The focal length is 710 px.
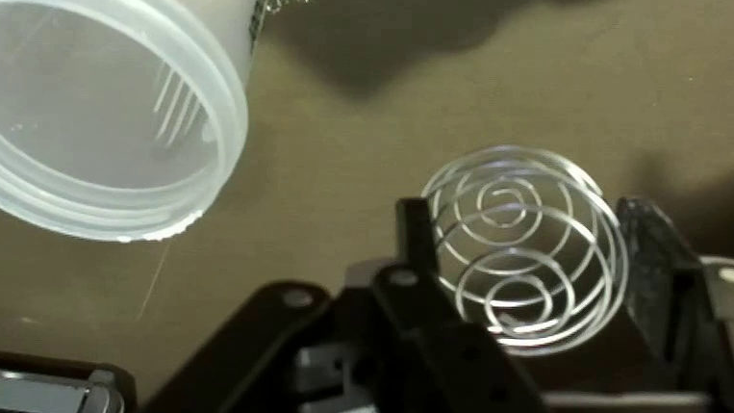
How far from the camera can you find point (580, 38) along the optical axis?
1.244 ft

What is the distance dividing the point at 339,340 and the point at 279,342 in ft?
0.043

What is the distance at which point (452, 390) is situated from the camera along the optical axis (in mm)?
90

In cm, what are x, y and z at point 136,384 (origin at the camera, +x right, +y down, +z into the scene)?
(-21.2, 16.4, 67.1)

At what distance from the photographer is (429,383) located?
0.093 meters

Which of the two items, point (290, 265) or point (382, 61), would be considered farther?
point (290, 265)

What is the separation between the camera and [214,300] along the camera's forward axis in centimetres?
57.1

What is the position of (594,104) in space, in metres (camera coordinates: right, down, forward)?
(0.135, -0.060, 0.410)

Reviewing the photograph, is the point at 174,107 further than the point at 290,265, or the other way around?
the point at 290,265

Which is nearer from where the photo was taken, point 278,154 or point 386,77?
point 386,77

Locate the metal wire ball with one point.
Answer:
(526, 253)

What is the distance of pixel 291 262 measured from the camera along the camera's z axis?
530 millimetres

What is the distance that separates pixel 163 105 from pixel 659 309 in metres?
0.198

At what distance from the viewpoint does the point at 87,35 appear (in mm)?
274

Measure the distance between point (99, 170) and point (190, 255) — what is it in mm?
297

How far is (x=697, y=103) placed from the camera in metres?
0.403

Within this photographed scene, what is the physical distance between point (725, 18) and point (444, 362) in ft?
1.134

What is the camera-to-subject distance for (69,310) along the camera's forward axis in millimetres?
592
